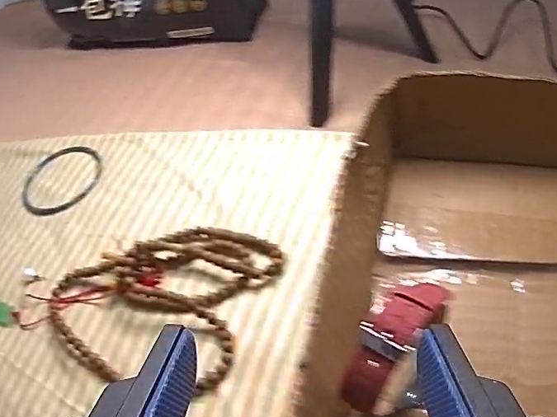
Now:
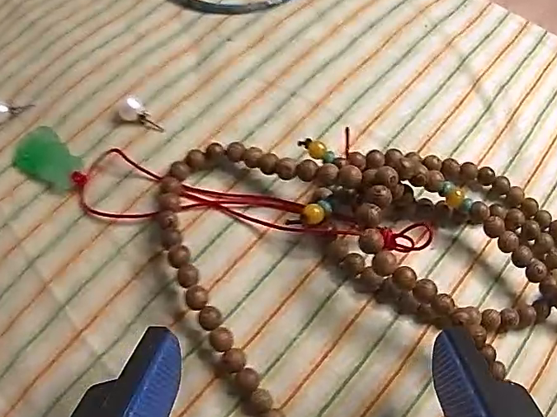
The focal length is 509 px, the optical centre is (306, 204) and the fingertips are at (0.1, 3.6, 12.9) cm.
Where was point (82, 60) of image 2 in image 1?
[2, 261]
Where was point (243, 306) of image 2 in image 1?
[98, 339]
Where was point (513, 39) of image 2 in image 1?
[213, 147]
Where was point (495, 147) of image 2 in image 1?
[207, 213]
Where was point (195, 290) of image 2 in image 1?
[72, 338]
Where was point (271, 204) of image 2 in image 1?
[98, 290]
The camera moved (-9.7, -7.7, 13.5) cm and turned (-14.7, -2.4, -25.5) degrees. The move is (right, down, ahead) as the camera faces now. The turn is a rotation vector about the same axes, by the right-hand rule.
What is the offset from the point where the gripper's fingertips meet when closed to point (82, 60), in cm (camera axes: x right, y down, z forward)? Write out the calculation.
Match in image 1: (2, 261)
Lens distortion: too large to triangulate
Estimated depth ≈ 17.8 cm
Right of the camera ≈ -8.7 cm
Down from the camera ≈ -5.6 cm
Offset = (right, down, depth) − fingertips = (-8.7, -5.6, 17.8) − (0.1, 3.6, 12.9) = (-8.8, -9.2, 4.9) cm
Is that point where the fingertips would close? no
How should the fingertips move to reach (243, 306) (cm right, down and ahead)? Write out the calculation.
Match in image 1: (98, 339)
Lens distortion: large, but it mostly cancels out here
Without the rotation = (98, 339) rotated by (14.7, 2.4, 25.5) degrees = (116, 114)
Shift in y = 114 − 306 = -192 px
Pixels from centre = 114 − 204 = -90 px
Depth = (focal length × move down − pixels from centre × move ahead) / shift = (509 × (-7.7) − (-90) × 13.5) / (-192) = (-3919.3 − (-1215)) / (-192) = -2704.3 / (-192) = 14.1 cm
Right of the camera = (x − centre x) × depth / focal length = (243 − 306) × 14.1 / 509 = -1.7 cm
Down from the camera = (y − centre y) × depth / focal length = (306 − 204) × 14.1 / 509 = 2.8 cm
Offset = (right, down, depth) − fingertips = (-1.7, 2.8, 14.1) − (0.1, 3.6, 12.9) = (-1.8, -0.8, 1.2) cm
Is that point where the fingertips would close? maybe
